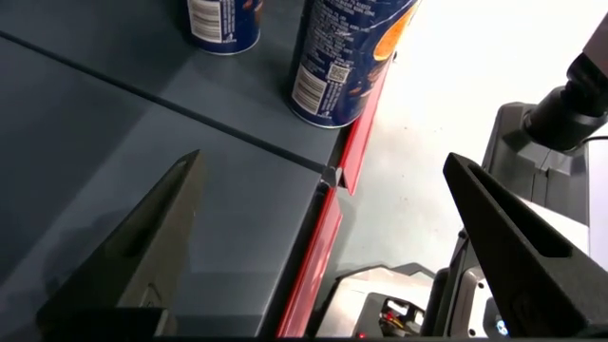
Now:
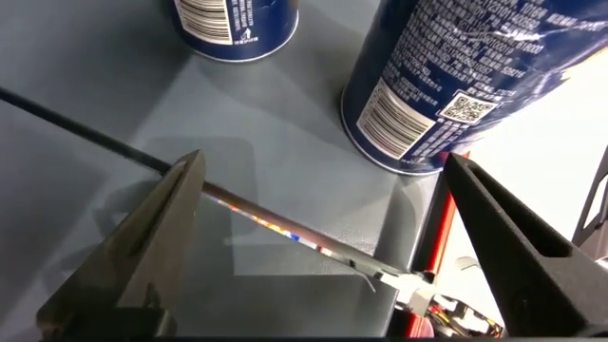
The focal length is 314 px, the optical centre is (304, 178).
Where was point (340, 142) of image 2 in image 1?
[283, 109]
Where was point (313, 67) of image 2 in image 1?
[267, 70]
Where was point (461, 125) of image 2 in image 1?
[338, 84]
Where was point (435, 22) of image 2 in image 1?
[316, 29]
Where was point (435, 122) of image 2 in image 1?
[326, 83]
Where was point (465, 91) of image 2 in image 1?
[334, 62]
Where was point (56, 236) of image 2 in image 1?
[112, 151]
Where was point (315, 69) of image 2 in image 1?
[269, 71]
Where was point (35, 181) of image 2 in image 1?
[98, 123]
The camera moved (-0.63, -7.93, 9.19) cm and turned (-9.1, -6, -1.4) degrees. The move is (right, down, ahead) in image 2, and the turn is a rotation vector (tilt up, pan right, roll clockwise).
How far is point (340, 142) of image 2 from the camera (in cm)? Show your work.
Match in image 1: (283, 109)
Lens distortion: small
Without the rotation = (283, 109) rotated by (9.1, 6, 1.4) degrees = (318, 54)
Disparity in y = 54 - 142 = -88 px
Pixels from centre = 54 - 178 = -124 px
Depth = (focal length * move down - pixels from centre * move ahead) / disparity = (314 * (-7.93) - (-124) * 9.19) / (-88) = (-2490.02 - (-1139.56)) / (-88) = -1350.46 / (-88) = 15.3 cm
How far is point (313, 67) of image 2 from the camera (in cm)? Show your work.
Match in image 1: (267, 70)
Lens distortion: small
Without the rotation = (267, 70) rotated by (9.1, 6, 1.4) degrees = (302, 11)
Disparity in y = 11 - 67 = -56 px
Pixels from centre = 11 - 178 = -167 px
Depth = (focal length * move down - pixels from centre * move ahead) / disparity = (314 * (-7.93) - (-167) * 9.19) / (-56) = (-2490.02 - (-1534.73)) / (-56) = -955.29 / (-56) = 17.1 cm
